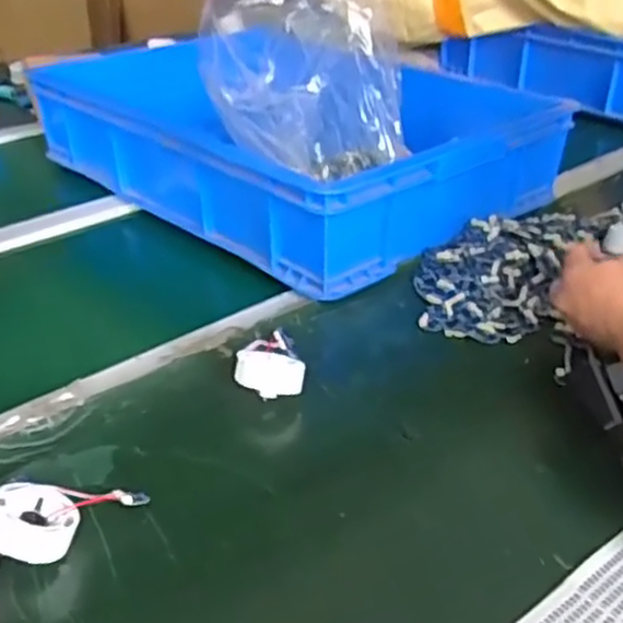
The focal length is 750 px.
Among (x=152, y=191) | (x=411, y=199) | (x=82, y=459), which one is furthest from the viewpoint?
(x=152, y=191)

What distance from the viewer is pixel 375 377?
0.67 meters

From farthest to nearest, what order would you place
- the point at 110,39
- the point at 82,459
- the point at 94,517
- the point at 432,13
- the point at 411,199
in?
the point at 110,39, the point at 432,13, the point at 411,199, the point at 82,459, the point at 94,517

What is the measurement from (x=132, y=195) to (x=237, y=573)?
1.975 ft

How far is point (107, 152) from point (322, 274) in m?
0.39

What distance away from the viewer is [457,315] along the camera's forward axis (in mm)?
738

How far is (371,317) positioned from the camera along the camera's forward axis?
2.452 feet

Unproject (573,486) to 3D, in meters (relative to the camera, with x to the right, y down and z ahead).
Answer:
(0.187, 0.126, 0.528)

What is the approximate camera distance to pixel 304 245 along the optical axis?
741mm

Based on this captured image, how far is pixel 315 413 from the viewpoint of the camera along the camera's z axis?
2.059 feet

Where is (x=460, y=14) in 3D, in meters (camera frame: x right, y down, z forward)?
(0.241, -0.473, 1.308)

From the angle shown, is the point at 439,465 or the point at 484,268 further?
the point at 484,268

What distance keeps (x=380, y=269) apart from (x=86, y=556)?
433 millimetres

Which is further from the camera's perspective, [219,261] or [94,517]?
[219,261]

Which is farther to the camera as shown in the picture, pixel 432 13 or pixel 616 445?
pixel 432 13

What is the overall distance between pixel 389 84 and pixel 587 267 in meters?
0.30

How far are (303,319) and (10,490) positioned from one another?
33.3cm

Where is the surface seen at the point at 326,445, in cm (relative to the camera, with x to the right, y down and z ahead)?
(1.1, 10.5, 57.3)

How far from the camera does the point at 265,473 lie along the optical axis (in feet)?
1.77

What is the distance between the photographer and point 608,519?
1.657 ft

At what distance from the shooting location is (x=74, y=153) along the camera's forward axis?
3.401 ft

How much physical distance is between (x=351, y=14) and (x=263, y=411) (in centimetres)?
41.1

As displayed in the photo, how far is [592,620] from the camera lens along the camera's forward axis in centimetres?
44.1
